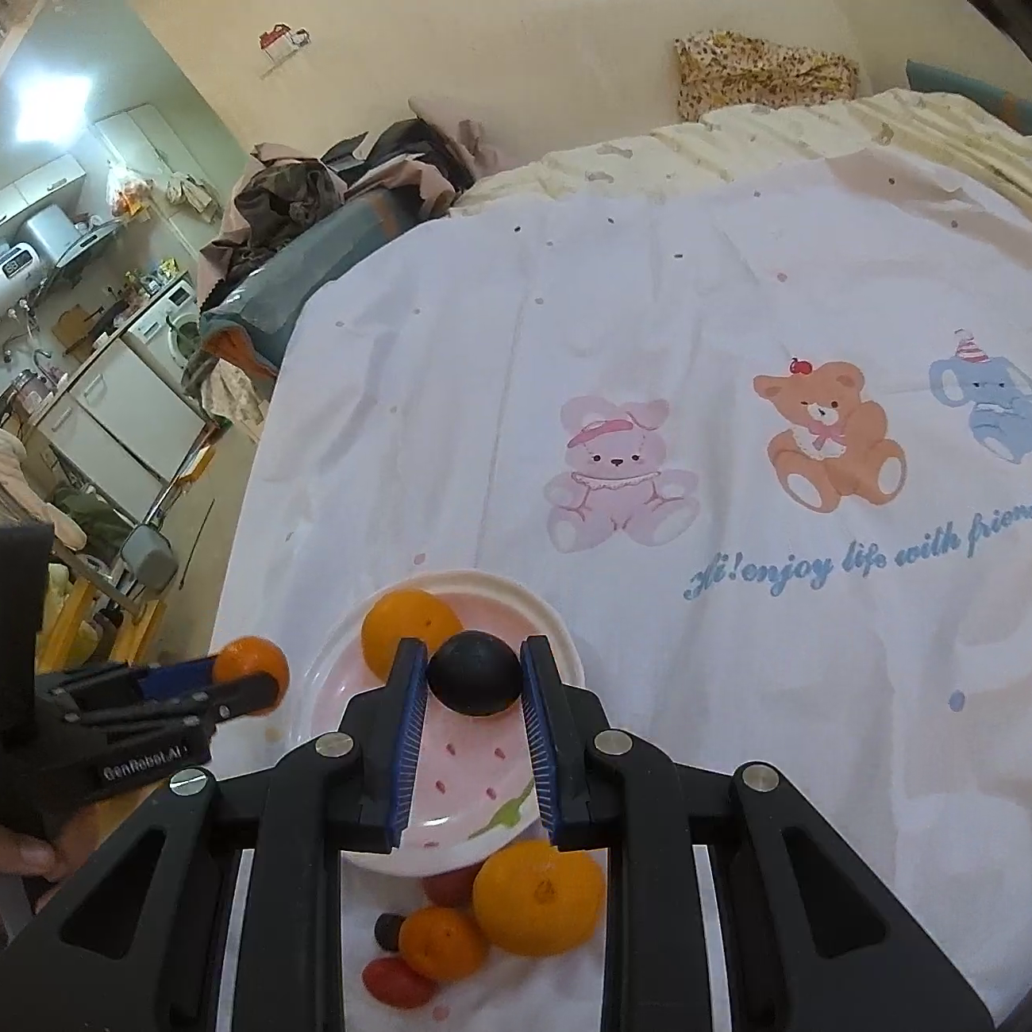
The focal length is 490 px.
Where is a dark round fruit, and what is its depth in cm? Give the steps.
Location: (475, 673)
Edges: (444, 644), (508, 708)
Size in the image = sqrt((508 - 444)**2 + (708 - 644)**2) = 91 px
Actual size ~ 2.3 cm
Distance = focal length * actual size / size in the image = 490 * 2.3 / 91 = 12.4 cm
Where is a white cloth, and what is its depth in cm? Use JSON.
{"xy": [770, 279], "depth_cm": 36.4}
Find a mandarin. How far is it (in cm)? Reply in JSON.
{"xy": [443, 943], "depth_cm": 17.1}
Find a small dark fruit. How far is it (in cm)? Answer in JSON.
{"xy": [387, 931], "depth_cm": 19.6}
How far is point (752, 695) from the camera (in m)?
0.205
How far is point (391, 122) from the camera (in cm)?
106.2
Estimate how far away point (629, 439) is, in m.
0.349
